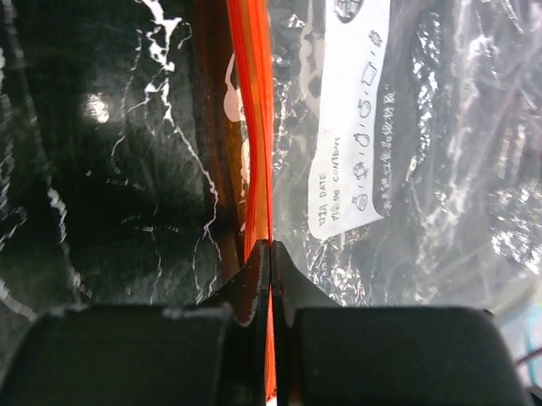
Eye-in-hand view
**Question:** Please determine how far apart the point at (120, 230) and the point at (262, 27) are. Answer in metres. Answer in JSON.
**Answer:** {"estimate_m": 0.098}

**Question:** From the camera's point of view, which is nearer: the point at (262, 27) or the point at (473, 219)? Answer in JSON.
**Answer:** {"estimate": "point at (262, 27)"}

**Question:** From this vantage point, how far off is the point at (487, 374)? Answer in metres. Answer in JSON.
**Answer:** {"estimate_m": 0.030}

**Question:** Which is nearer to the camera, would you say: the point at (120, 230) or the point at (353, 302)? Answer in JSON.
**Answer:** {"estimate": "point at (120, 230)"}

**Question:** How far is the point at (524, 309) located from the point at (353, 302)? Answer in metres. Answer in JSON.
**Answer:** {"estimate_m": 0.357}

